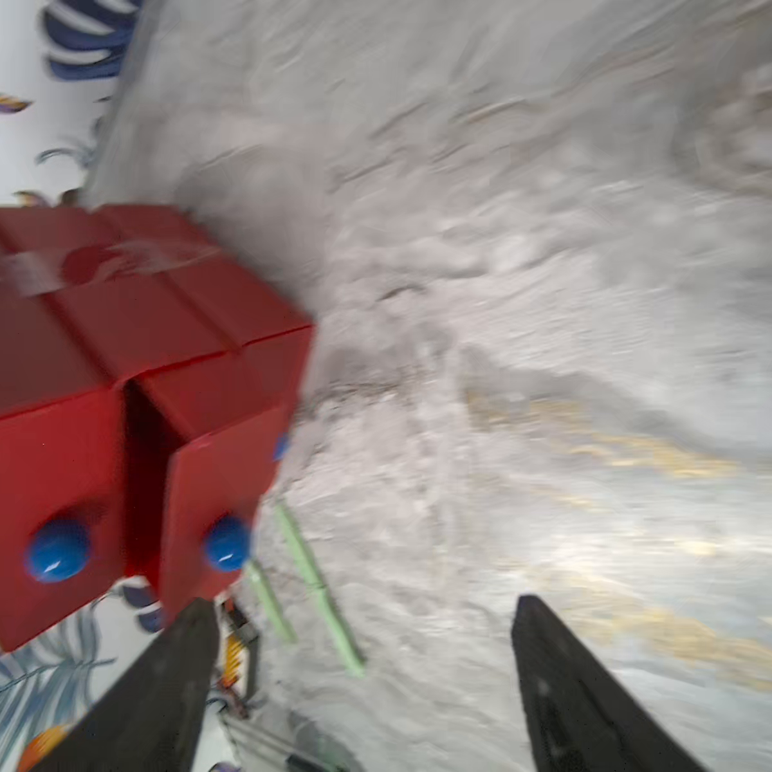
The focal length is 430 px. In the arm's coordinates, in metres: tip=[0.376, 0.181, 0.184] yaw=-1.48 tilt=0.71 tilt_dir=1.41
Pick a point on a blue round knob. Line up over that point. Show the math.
Blue round knob: pixel (58, 556)
Going straight down, the gripper lands at: (585, 402)
Gap right in the picture ≈ -0.208 m
Gap up in the picture ≈ -0.080 m
Picture right, in the arm's axes = (cos(yaw), sin(yaw)) = (cos(-1.48), sin(-1.48)) = (0.091, -0.996)
Picture up, in the arm's axes = (-sin(yaw), cos(yaw)) = (0.996, 0.091)
Move = gap right * picture right + gap up * picture up = -0.208 * (0.091, -0.996) + (-0.080) * (0.996, 0.091) = (-0.099, 0.200) m
New position = tip + move = (0.376, 0.181) + (-0.099, 0.200) = (0.277, 0.381) m
Length of the move = sqrt((-0.099)^2 + 0.200^2) = 0.223 m
Lined up before the move (within 0.02 m)? 0.223 >= 0.02, so no
